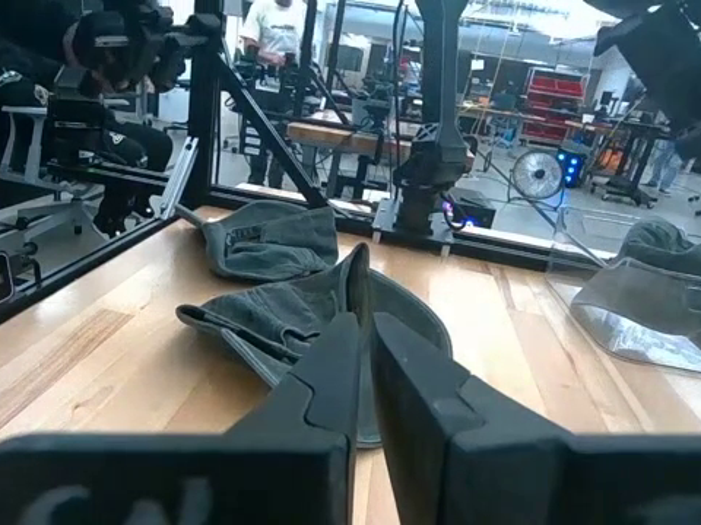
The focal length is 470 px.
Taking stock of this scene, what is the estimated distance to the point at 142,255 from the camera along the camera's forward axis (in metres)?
0.595

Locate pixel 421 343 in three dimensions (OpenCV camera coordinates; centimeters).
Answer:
(1.3, 1.5, 8.9)

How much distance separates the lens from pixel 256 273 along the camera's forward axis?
1.939 feet

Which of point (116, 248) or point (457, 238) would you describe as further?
point (457, 238)

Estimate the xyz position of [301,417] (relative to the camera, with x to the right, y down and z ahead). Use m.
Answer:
(-0.006, 0.020, 0.061)

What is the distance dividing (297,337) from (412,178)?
405 mm

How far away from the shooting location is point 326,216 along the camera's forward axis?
725 millimetres

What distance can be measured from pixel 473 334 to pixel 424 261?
0.228 meters

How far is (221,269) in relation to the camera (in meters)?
0.575

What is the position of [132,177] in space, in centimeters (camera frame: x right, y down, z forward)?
(-42.0, -16.4, 88.1)

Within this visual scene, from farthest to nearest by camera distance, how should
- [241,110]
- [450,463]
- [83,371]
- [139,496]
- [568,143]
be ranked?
[568,143], [241,110], [83,371], [450,463], [139,496]

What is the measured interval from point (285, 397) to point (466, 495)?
2.6cm

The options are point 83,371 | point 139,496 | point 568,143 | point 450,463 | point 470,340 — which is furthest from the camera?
point 568,143

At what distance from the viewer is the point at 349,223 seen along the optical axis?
843 millimetres

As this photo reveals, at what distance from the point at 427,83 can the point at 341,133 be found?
56.29 inches

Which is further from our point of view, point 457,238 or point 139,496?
point 457,238

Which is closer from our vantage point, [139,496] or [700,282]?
[139,496]

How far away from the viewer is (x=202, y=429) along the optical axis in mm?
331

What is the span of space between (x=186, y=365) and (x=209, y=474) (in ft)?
1.288

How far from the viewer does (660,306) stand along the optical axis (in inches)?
22.64

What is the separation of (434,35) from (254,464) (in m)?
0.755

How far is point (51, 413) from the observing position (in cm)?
31.5

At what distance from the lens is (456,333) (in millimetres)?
553
